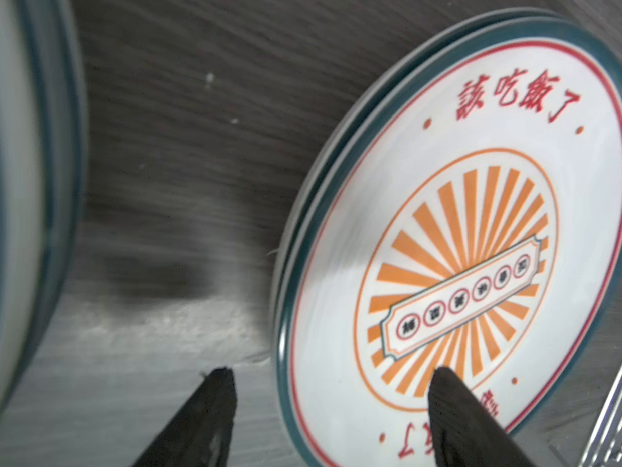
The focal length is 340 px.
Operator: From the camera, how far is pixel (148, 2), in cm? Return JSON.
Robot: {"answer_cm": 8.0}
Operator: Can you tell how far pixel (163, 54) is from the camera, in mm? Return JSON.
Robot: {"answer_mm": 85}
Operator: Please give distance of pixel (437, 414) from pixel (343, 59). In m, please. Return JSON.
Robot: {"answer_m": 0.097}
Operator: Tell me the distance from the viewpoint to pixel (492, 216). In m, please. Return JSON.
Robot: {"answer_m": 0.132}
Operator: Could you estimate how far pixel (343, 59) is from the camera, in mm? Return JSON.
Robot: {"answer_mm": 104}
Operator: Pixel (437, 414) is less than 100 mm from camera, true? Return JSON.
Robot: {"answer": true}
